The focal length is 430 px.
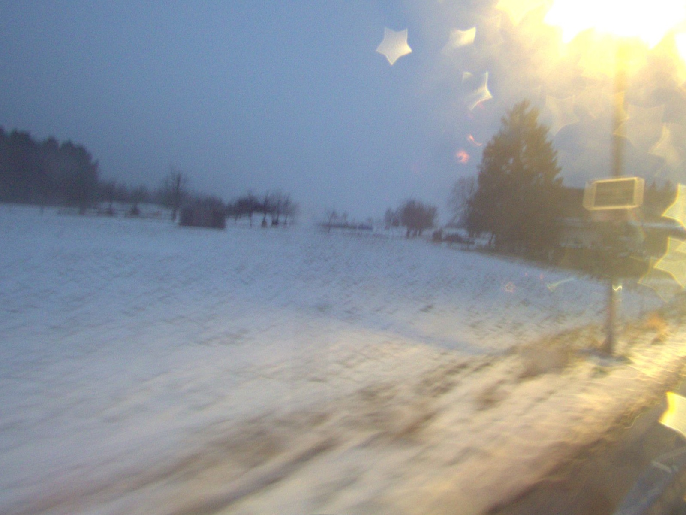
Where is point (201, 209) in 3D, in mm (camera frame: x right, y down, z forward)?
(-19003, -6224, 56356)

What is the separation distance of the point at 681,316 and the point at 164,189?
74719mm

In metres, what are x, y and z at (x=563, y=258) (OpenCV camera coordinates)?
(17.94, 0.07, 35.59)

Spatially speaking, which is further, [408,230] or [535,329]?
[408,230]

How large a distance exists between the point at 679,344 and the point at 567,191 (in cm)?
5126

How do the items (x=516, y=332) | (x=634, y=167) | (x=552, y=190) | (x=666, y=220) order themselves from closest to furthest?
(x=634, y=167) < (x=516, y=332) < (x=552, y=190) < (x=666, y=220)

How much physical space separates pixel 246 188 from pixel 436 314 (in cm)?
6678

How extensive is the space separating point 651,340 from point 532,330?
2.64 meters

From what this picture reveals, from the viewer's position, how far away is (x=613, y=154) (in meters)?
6.68

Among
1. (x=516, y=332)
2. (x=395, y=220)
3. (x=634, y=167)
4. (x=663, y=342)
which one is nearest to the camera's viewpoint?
(x=634, y=167)

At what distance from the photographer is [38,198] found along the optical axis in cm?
6401

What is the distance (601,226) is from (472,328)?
4006 cm

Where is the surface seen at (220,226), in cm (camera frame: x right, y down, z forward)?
(-1734, -420, 5952)

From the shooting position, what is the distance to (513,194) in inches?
1924

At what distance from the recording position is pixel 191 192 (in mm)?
74265

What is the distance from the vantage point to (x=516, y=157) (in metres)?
52.3

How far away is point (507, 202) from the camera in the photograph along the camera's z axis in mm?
48877

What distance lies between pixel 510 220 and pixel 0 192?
214 ft

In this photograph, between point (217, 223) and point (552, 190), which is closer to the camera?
point (552, 190)

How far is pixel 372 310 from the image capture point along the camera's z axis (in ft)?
36.8

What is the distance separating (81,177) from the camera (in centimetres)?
7338

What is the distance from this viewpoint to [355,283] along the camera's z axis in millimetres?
15834

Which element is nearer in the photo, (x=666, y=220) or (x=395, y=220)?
(x=666, y=220)
